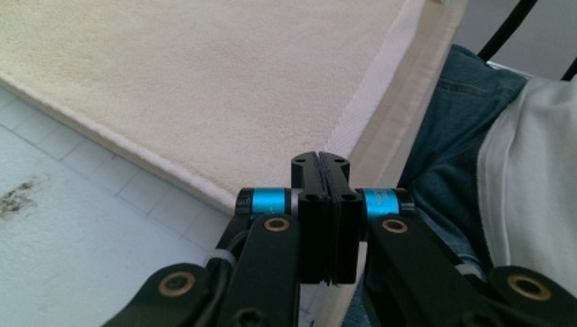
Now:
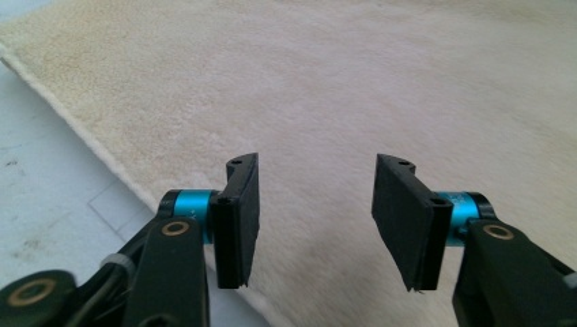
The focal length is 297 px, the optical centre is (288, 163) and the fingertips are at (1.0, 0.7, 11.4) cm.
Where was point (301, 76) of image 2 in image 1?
[160, 17]
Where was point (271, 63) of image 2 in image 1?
[137, 11]
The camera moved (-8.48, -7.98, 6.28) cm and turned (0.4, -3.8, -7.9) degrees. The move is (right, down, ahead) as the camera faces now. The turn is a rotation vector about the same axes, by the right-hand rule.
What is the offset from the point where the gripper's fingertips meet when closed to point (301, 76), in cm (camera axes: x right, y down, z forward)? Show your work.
Match in image 1: (160, 17)
Lens distortion: small
Corrected for the turn = (160, 17) rotated by (-0.4, 3.8, 7.9) degrees = (203, 9)
Parallax in x = 203 − 301 = -98 px
Pixels from centre = 203 − 288 = -85 px
Depth = (focal length × move right − pixels from centre × move ahead) / parallax = (297 × (-8.48) − (-85) × 6.28) / (-98) = (-2518.56 − (-533.8)) / (-98) = -1984.76 / (-98) = 20.3 cm
Right of the camera = (x − centre x) × depth / focal length = (301 − 288) × 20.3 / 297 = 0.9 cm
Down from the camera = (y − centre y) × depth / focal length = (76 − 163) × 20.3 / 297 = -5.9 cm
From the fingertips = (right, down, depth) − fingertips = (0.9, -5.9, 20.3) − (1.0, 0.7, 11.4) = (-0.1, -6.6, 8.9) cm
Between the fingers? no
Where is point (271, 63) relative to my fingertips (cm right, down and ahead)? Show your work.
Match in image 1: (137, 11)
Lens distortion: small
Corrected for the turn = (137, 11) rotated by (-0.4, 3.8, 7.9) degrees = (183, 0)
Parallax in x = 183 − 271 = -88 px
Pixels from centre = 183 − 288 = -105 px
Depth = (focal length × move right − pixels from centre × move ahead) / parallax = (297 × (-8.48) − (-105) × 6.28) / (-88) = (-2518.56 − (-659.4)) / (-88) = -1859.16 / (-88) = 21.1 cm
Right of the camera = (x − centre x) × depth / focal length = (271 − 288) × 21.1 / 297 = -1.2 cm
Down from the camera = (y − centre y) × depth / focal length = (63 − 163) × 21.1 / 297 = -7.1 cm
From the fingertips = (right, down, depth) − fingertips = (-1.2, -7.1, 21.1) − (1.0, 0.7, 11.4) = (-2.2, -7.8, 9.7) cm
Between the fingers? no
